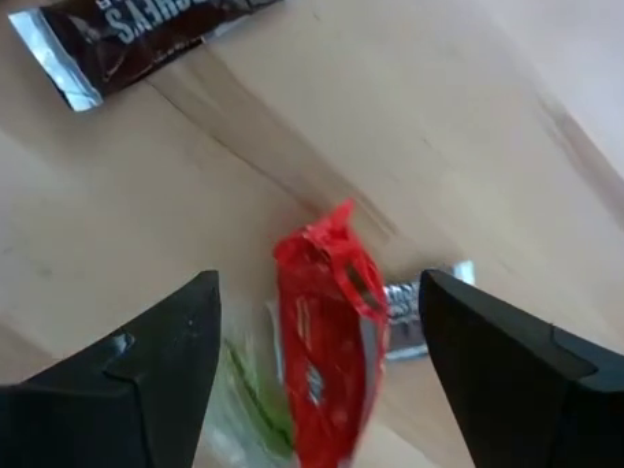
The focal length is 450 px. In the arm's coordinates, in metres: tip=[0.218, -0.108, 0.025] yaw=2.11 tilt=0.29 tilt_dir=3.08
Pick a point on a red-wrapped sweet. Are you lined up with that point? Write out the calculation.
Red-wrapped sweet: pixel (326, 345)
Where the gripper would land: (317, 276)
Gap right in the picture ≈ 0.003 m
Gap up in the picture ≈ -0.020 m
Picture right, in the arm's axes = (cos(yaw), sin(yaw)) = (cos(2.11), sin(2.11)) = (-0.513, 0.858)
Picture up, in the arm's axes = (-sin(yaw), cos(yaw)) = (-0.858, -0.513)
Move = gap right × picture right + gap up × picture up = 0.003 × (-0.513, 0.858) + (-0.020) × (-0.858, -0.513) = (0.016, 0.013) m
New position = tip + move = (0.218, -0.108) + (0.016, 0.013) = (0.234, -0.095) m
Length of the move = √(0.016² + 0.013²) = 0.021 m
Lined up (within 0.02 m)? 0.021 ≥ 0.02, so no
